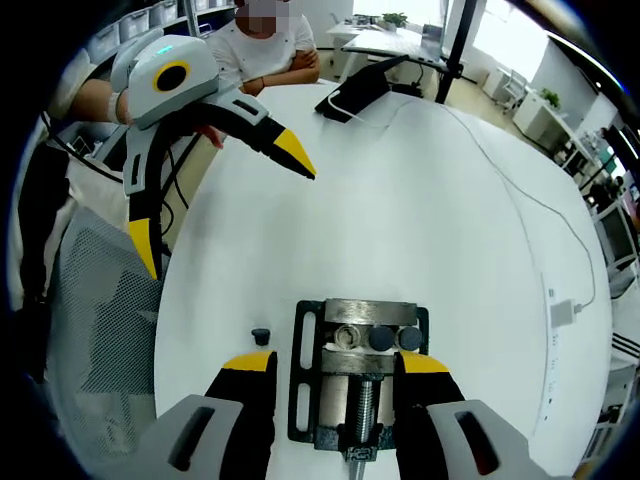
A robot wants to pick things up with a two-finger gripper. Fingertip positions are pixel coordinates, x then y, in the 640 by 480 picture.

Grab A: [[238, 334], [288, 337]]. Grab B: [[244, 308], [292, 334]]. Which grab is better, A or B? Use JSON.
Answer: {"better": "A", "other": "slips"}

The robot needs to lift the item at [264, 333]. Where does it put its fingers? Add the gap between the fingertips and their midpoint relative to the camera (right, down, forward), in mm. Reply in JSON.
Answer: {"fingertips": [[262, 317], [263, 355]], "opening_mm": 39, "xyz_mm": [-68, 82, 192]}

